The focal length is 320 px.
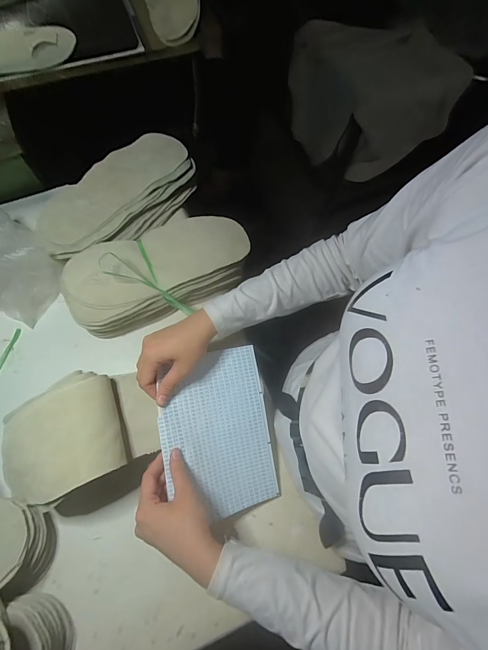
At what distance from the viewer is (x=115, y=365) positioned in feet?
1.711

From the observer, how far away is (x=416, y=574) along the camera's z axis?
0.572ft

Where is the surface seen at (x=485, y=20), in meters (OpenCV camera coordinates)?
(0.672, -0.848, 0.911)

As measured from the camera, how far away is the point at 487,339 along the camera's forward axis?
0.171 metres

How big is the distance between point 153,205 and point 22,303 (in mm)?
264

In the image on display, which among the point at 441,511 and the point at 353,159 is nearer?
the point at 441,511

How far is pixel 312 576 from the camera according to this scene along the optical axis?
1.060ft

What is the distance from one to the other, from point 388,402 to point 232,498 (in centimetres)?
28.4

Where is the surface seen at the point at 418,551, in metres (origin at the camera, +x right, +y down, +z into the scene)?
(0.092, 0.120, 0.174)

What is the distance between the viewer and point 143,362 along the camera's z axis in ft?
1.256

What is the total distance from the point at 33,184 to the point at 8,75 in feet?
0.584

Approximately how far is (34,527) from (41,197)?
56.6 cm

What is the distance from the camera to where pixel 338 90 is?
105.6 centimetres

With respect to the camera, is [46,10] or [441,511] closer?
[441,511]

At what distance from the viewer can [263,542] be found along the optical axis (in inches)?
16.77

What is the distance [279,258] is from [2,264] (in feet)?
4.344

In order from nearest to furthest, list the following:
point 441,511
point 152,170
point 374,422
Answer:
point 441,511, point 374,422, point 152,170

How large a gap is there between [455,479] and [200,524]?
0.255 m

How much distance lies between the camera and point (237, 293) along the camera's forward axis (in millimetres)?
394

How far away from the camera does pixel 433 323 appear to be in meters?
0.195

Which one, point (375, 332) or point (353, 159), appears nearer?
point (375, 332)

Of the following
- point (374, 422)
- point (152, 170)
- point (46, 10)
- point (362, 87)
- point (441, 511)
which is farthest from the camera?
point (362, 87)

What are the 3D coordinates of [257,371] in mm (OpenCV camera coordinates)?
(18, 64, 449)
